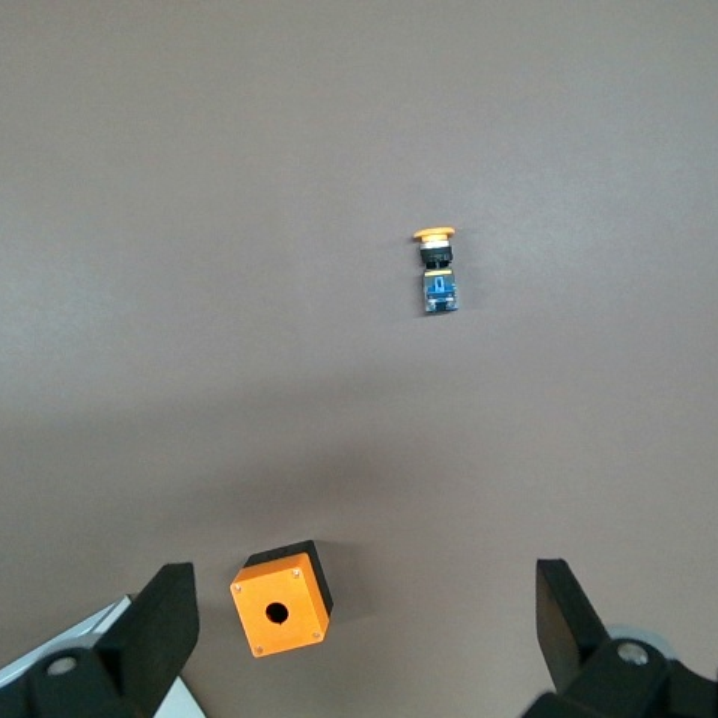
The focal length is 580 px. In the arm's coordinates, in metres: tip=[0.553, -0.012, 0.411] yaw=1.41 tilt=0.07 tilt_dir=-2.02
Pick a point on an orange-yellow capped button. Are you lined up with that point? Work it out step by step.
Orange-yellow capped button: at (437, 269)
Spot straight below the gripper: (416, 380)
Gap right in the picture ≈ 0.022 m
Gap up in the picture ≈ 0.106 m
Picture right, in the arm's axes = (cos(yaw), sin(yaw)) = (cos(1.41), sin(1.41)) = (0.160, 0.987)
Picture up, in the arm's axes = (-sin(yaw), cos(yaw)) = (-0.987, 0.160)
Move = gap right × picture right + gap up × picture up = 0.022 × (0.160, 0.987) + 0.106 × (-0.987, 0.160) = (-0.101, 0.039) m
New position = tip + move = (0.553, -0.012) + (-0.101, 0.039) = (0.452, 0.027) m
Length of the move = √((-0.101)² + 0.039²) = 0.108 m
Lined up (within 0.02 m)? 0.108 ≥ 0.02, so no
